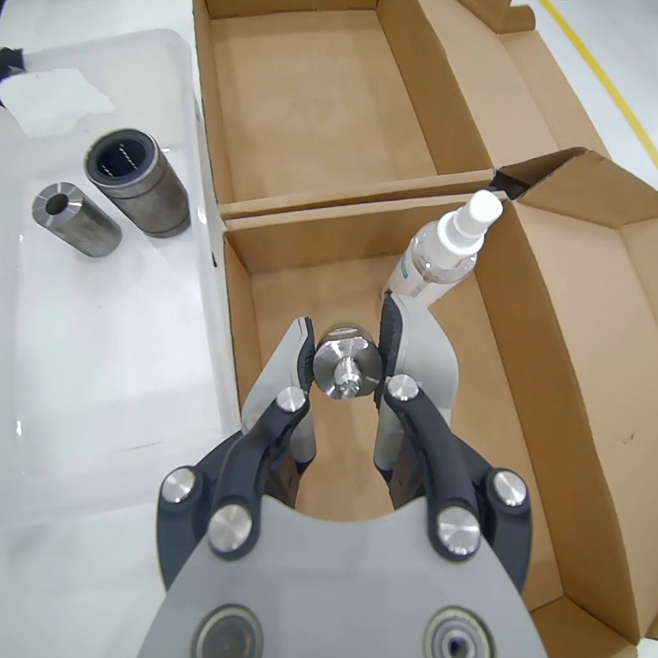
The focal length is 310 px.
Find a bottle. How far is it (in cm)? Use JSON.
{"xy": [440, 255], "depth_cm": 16.5}
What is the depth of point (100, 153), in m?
0.20
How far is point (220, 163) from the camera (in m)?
0.24
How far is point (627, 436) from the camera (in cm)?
21.0
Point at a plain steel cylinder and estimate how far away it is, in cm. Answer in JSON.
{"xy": [160, 197], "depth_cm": 22.1}
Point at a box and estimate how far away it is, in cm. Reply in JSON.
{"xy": [596, 379], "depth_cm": 21.2}
